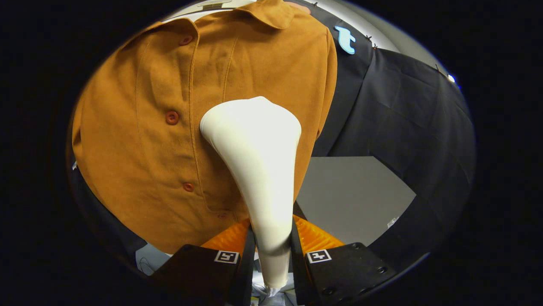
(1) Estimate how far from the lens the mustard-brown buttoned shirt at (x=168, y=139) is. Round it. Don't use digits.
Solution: Five inches
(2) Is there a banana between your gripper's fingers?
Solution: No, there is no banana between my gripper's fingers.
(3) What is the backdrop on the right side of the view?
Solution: Dark, black fabric
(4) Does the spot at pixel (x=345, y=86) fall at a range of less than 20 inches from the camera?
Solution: No
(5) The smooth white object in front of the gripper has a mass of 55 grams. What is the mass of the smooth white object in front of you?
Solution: The smooth white object has a mass of 55 grams.
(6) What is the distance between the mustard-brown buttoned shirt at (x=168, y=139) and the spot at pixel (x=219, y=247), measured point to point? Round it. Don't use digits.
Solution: Five inches
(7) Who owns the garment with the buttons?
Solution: I can't tell who owns the garment from the photo.
